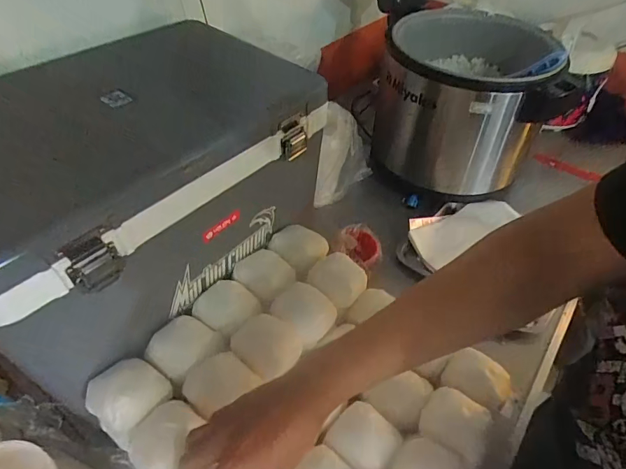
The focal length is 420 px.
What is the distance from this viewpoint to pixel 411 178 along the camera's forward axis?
0.962 meters

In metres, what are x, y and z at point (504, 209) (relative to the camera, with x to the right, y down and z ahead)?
(0.428, -0.057, 0.917)

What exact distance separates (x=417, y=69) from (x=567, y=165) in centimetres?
65.5

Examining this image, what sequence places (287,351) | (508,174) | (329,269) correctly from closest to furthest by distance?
1. (287,351)
2. (329,269)
3. (508,174)

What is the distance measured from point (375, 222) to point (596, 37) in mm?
814

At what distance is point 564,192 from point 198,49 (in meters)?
1.297

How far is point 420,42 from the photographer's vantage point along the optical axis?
984mm

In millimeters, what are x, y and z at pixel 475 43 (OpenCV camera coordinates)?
(409, -481, 1027)

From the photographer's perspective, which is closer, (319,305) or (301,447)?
(301,447)

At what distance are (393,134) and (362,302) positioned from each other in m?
0.442

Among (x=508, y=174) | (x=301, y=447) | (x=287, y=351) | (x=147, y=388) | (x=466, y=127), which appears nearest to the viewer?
(x=301, y=447)

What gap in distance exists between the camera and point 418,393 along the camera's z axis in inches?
21.59

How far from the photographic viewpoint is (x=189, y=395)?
50.9cm

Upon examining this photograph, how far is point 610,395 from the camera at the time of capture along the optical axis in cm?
35.1

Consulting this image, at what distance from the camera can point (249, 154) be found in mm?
535

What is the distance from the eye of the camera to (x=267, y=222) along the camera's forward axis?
0.647 metres

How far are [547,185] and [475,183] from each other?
0.636 meters

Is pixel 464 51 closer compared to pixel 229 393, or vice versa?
pixel 229 393

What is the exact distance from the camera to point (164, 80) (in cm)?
66.3

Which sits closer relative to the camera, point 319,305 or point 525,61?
point 319,305

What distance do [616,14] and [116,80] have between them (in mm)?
1236

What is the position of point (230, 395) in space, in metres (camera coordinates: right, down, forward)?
(-0.099, 0.196, 0.517)

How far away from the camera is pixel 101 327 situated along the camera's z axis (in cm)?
51.6
